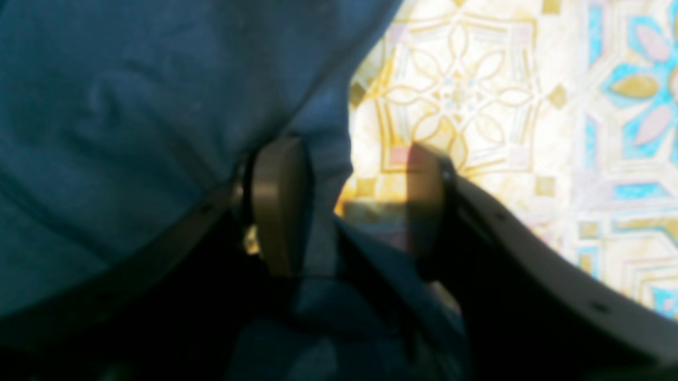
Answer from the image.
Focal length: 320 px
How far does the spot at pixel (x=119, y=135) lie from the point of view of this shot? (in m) 0.103 m
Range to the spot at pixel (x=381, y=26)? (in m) 0.107 m
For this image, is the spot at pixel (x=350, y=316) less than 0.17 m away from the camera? yes
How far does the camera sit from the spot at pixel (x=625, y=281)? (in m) 0.116 m
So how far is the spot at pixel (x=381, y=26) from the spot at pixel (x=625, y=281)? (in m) 0.129 m
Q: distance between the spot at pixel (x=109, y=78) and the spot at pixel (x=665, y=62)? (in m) 0.191 m
